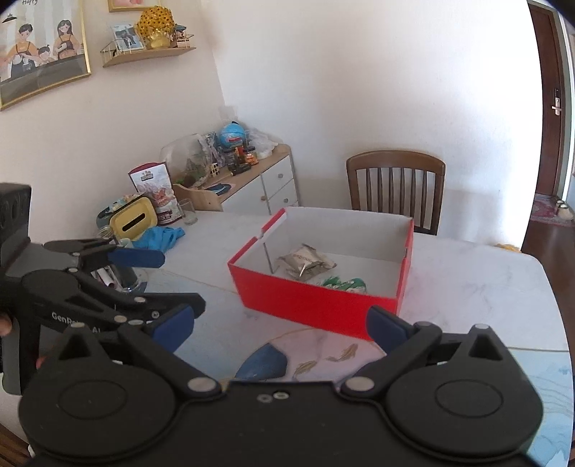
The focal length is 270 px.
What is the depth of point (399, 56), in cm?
84.0
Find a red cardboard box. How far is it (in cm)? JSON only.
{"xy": [370, 245], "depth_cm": 53.1}
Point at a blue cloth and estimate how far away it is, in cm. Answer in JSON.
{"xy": [162, 239], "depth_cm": 77.1}
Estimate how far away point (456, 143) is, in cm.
94.6
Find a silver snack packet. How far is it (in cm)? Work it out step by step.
Location: (304, 263)
Endpoints: (287, 273), (321, 253)
Size in the image = √((321 − 287)² + (273 − 253)²) = 39 px
Physical size ≈ 8.0 cm
Distance from the camera = focal length × physical size ÷ size in the image = 270 × 8.0 ÷ 39 = 55.4 cm
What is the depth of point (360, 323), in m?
0.369
